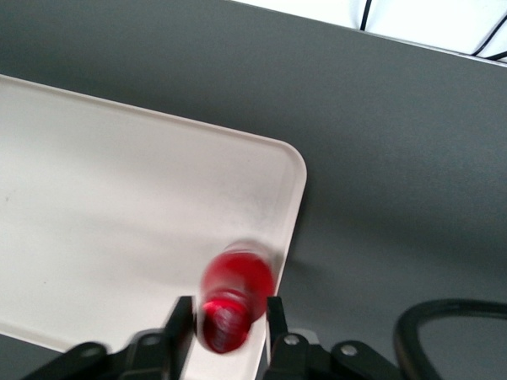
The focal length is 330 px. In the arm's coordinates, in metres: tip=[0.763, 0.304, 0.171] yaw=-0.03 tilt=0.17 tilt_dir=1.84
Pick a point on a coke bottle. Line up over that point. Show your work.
Coke bottle: at (237, 295)
Going straight down, the gripper lands at: (224, 314)
Error right in the image ≈ 0.007 m
Error up in the image ≈ 0.010 m
Image right, in the arm's axes = (cos(yaw), sin(yaw)) = (cos(-0.03), sin(-0.03)) = (1.000, -0.030)
Image up, in the arm's axes = (-sin(yaw), cos(yaw)) = (0.030, 1.000)
Move = error right * image right + error up * image up = 0.007 * (1.000, -0.030) + 0.010 * (0.030, 1.000) = (0.007, 0.010) m
Target = tip + move = (0.763, 0.304) + (0.007, 0.010) = (0.770, 0.314) m
Distance to move = sqrt(0.007^2 + 0.010^2) = 0.012 m
Lined up before moving (within 0.02 m)? 0.012 < 0.02, so yes
